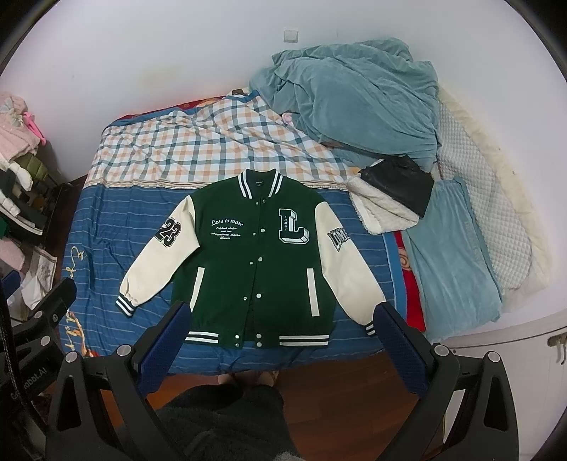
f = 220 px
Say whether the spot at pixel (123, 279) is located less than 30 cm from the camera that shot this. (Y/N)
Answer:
N.
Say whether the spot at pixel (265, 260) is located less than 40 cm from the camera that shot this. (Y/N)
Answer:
N.
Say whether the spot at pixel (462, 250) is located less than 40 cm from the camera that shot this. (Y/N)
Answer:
N.
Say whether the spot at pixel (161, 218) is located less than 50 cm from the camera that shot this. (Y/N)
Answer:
N.
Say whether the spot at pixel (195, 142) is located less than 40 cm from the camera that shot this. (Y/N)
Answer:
N.
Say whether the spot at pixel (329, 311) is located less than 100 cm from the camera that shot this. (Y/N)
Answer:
Y.
